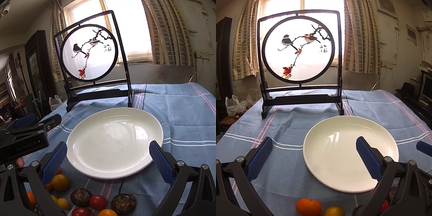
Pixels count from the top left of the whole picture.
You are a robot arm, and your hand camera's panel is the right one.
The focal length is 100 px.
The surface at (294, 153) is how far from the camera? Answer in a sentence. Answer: From the look of it, the surface at (294, 153) is 24.2 cm from the camera.
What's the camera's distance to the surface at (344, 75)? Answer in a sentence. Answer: From the lens, the surface at (344, 75) is about 109.8 cm away.
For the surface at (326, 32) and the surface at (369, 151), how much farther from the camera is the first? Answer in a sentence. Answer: The difference in camera distance, the surface at (326, 32) minus the surface at (369, 151), is 25.5 cm.
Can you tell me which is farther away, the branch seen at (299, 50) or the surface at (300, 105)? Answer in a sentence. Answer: Comparing the surface at (300, 105) and the branch seen at (299, 50), the more distant object is the surface at (300, 105).
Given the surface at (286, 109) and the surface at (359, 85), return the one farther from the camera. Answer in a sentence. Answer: Out of the surface at (286, 109) and the surface at (359, 85), the one further from the camera is the surface at (359, 85).
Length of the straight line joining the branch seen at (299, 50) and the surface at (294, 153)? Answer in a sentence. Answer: The distance from the branch seen at (299, 50) to the surface at (294, 153) is 36.9 cm.
